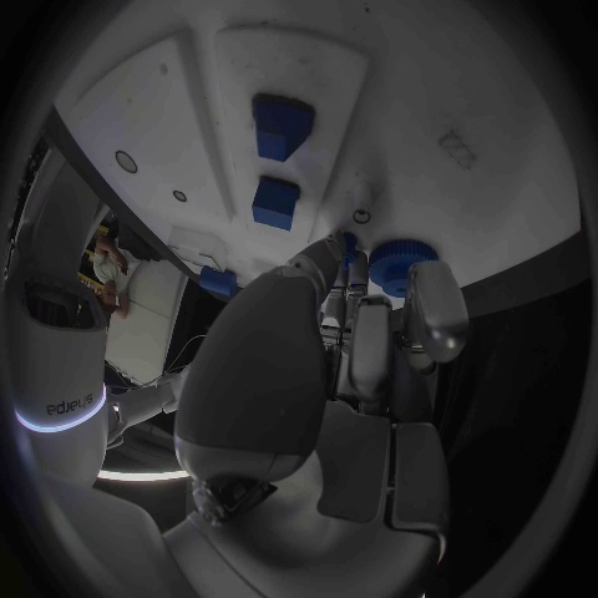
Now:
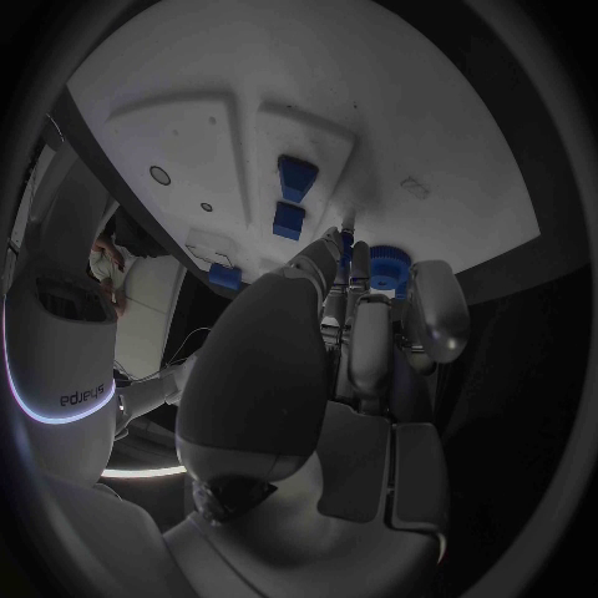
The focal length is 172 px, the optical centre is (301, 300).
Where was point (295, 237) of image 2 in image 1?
[287, 225]
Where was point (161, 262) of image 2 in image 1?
[164, 265]
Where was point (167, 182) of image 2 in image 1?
[134, 169]
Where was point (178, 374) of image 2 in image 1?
[175, 382]
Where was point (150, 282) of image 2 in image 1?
[153, 286]
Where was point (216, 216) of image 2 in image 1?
[192, 207]
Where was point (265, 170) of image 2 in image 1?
[238, 125]
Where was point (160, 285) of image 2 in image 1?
[163, 289]
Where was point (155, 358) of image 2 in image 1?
[159, 362]
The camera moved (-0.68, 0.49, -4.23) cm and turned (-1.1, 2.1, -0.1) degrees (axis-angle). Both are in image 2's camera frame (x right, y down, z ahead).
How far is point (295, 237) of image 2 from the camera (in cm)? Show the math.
Match in image 1: (287, 225)
Lens distortion: too large to triangulate
Depth by eye ≈ 13.1 cm
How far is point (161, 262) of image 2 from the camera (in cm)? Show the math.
Match in image 1: (164, 265)
Lens distortion: too large to triangulate
Depth by eye ≈ 131.4 cm
